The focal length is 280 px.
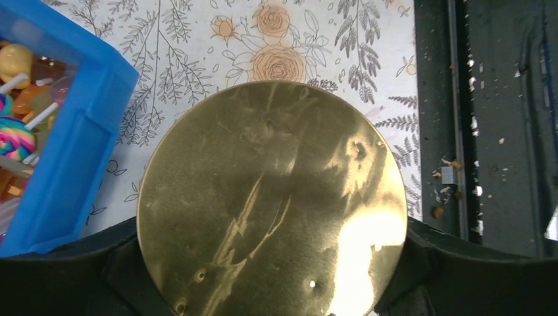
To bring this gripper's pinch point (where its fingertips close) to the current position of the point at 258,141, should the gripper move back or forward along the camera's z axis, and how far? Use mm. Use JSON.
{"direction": "back", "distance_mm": 59}

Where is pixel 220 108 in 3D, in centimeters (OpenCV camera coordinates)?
(-2.0, -1.8, 9.5)

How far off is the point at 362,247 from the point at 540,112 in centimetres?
23.1

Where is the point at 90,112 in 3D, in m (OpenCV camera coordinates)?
(-0.103, -0.026, 0.152)

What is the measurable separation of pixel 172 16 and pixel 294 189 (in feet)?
0.668

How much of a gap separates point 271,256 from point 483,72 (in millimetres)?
235

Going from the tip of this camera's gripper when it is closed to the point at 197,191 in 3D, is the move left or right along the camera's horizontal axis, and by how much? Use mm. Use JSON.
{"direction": "left", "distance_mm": 23}

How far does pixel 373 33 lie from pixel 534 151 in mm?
150

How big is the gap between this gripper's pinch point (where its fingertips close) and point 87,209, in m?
0.121

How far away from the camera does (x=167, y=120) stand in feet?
0.679

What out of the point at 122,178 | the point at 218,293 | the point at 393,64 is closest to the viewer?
the point at 218,293

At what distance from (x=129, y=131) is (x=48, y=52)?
67mm

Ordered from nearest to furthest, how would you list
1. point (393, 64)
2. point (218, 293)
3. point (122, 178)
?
point (218, 293)
point (122, 178)
point (393, 64)

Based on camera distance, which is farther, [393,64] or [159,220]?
[393,64]

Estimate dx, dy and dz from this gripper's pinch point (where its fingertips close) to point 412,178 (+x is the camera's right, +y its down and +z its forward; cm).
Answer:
(9.8, -0.6, 5.6)

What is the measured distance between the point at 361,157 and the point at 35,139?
0.177 m

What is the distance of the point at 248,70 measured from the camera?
8.47 inches

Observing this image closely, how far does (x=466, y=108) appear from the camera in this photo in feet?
0.717

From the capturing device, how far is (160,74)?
21.3 cm

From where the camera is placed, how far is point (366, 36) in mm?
223

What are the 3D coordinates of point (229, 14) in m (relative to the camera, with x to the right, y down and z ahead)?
(-0.040, -0.116, 0.222)

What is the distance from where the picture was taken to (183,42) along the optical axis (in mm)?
217

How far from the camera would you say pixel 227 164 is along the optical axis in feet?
0.289

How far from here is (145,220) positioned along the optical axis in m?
0.081

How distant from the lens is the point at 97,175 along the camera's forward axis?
175mm

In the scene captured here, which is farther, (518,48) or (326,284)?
(518,48)
